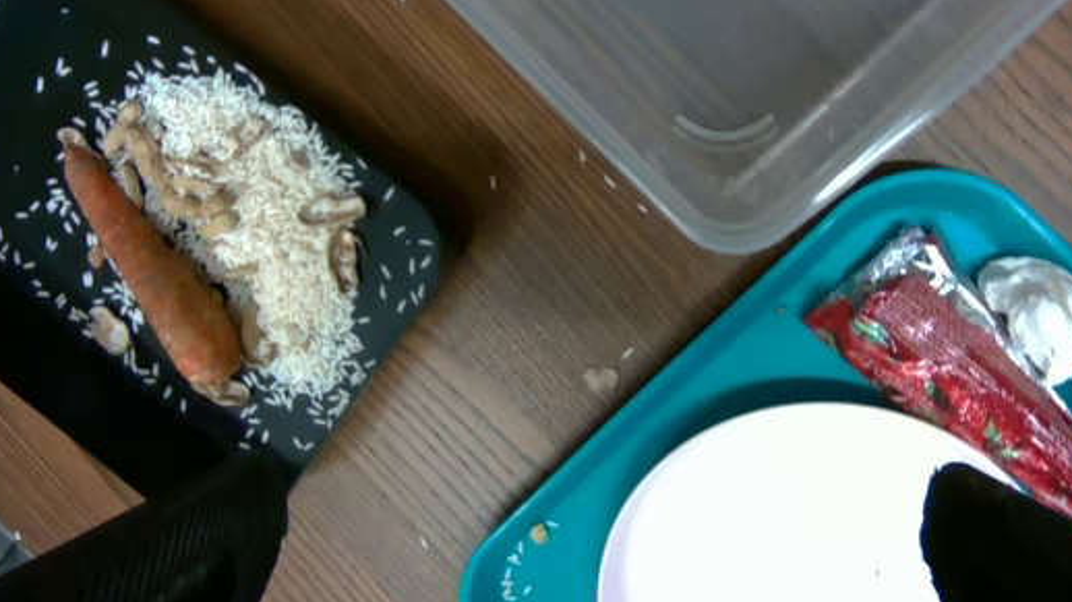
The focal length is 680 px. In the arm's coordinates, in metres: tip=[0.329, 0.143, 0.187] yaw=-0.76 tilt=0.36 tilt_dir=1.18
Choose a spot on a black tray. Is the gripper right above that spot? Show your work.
Black tray: at (73, 3)
Spot straight below the gripper: (666, 277)
Offset right in the picture ≈ -0.272 m
Offset up in the picture ≈ 0.119 m
Picture right, in the arm's axes = (cos(yaw), sin(yaw)) = (cos(-0.76), sin(-0.76)) = (0.725, -0.689)
Picture up, in the arm's axes = (-sin(yaw), cos(yaw)) = (0.689, 0.725)
Move = offset right × picture right + offset up × picture up = -0.272 × (0.725, -0.689) + 0.119 × (0.689, 0.725) = (-0.115, 0.274) m
New position = tip + move = (0.329, 0.143) + (-0.115, 0.274) = (0.214, 0.417) m
Length of the move = √((-0.115)² + 0.274²) = 0.297 m
Lined up (within 0.02 m)? 0.297 ≥ 0.02, so no
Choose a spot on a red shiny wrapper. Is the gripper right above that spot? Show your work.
Red shiny wrapper: at (932, 356)
Spot straight below the gripper: (666, 277)
Offset right in the picture ≈ 0.098 m
Offset up in the picture ≈ -0.022 m
Picture right, in the arm's axes = (cos(yaw), sin(yaw)) = (cos(-0.76), sin(-0.76)) = (0.725, -0.689)
Picture up, in the arm's axes = (-sin(yaw), cos(yaw)) = (0.689, 0.725)
Move = offset right × picture right + offset up × picture up = 0.098 × (0.725, -0.689) + (-0.022) × (0.689, 0.725) = (0.056, -0.083) m
New position = tip + move = (0.329, 0.143) + (0.056, -0.083) = (0.385, 0.060) m
Length of the move = √(0.056² + (-0.083)²) = 0.100 m
Lined up (within 0.02 m)? 0.100 ≥ 0.02, so no
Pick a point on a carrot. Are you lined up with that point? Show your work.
Carrot: at (183, 311)
Spot straight below the gripper: (666, 277)
Offset right in the picture ≈ -0.206 m
Offset up in the picture ≈ -0.016 m
Picture right, in the arm's axes = (cos(yaw), sin(yaw)) = (cos(-0.76), sin(-0.76)) = (0.725, -0.689)
Picture up, in the arm's axes = (-sin(yaw), cos(yaw)) = (0.689, 0.725)
Move = offset right × picture right + offset up × picture up = -0.206 × (0.725, -0.689) + (-0.016) × (0.689, 0.725) = (-0.160, 0.130) m
New position = tip + move = (0.329, 0.143) + (-0.160, 0.130) = (0.169, 0.273) m
Length of the move = √((-0.160)² + 0.130²) = 0.206 m
Lined up (within 0.02 m)? 0.206 ≥ 0.02, so no
